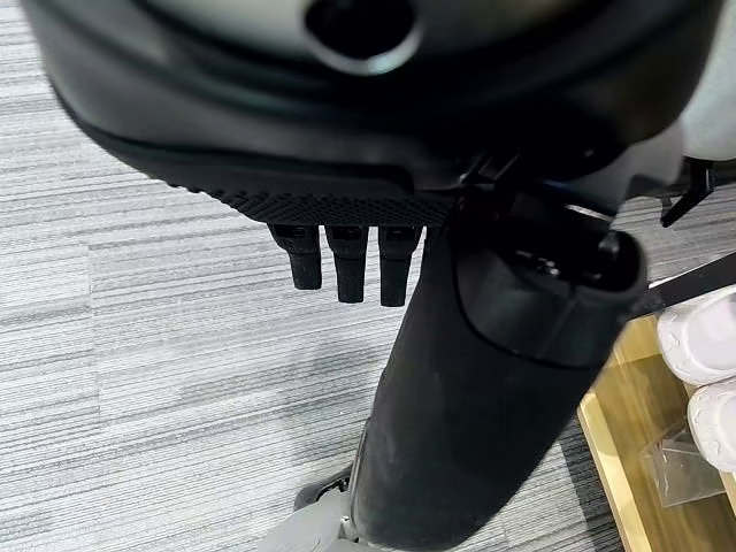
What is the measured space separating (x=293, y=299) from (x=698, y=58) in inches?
22.30

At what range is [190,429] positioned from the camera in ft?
1.673

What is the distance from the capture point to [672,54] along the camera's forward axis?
4.2 cm

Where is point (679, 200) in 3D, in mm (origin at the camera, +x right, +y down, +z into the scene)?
(596, -180, 701)

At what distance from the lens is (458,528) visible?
68mm

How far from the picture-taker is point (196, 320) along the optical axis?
21.58 inches

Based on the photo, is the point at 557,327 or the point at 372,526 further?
the point at 372,526

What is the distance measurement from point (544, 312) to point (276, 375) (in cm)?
54.9

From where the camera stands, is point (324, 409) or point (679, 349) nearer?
point (679, 349)

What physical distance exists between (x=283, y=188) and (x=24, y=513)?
0.693 meters

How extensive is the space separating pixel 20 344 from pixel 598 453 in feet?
2.790

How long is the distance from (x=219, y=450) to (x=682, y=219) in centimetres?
98.3

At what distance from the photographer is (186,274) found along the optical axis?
0.565 metres

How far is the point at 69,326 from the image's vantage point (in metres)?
0.521

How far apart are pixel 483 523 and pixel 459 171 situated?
0.067 meters

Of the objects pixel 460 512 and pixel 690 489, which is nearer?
pixel 460 512

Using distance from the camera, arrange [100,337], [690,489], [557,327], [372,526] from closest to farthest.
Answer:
[557,327]
[372,526]
[690,489]
[100,337]

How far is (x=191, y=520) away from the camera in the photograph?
48.2 centimetres

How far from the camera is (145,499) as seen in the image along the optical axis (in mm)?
481

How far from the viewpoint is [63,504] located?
0.466m

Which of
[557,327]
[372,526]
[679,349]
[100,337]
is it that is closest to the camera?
[557,327]

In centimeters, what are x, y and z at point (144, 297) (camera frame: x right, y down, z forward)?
(-37.8, 1.2, 54.7)

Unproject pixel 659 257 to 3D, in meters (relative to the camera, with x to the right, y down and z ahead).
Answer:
(0.555, -0.066, 0.701)
